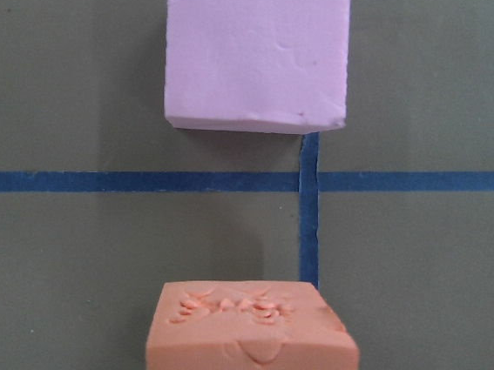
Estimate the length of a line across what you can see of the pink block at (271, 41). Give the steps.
Real size: about 6.1 cm
Endpoints: (167, 37), (348, 44)
Apparent size = sqrt((348 - 167)^2 + (44 - 37)^2) = 181 px
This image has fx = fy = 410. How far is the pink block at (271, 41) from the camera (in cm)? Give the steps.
Depth = focal length * real size / apparent size = 410 * 6.1 / 181 = 13.8 cm
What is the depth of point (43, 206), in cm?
19.0
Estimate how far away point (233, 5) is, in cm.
13.5
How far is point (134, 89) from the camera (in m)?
0.192
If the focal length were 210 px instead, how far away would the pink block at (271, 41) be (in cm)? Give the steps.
Depth = focal length * real size / apparent size = 210 * 6.1 / 181 = 7.1 cm
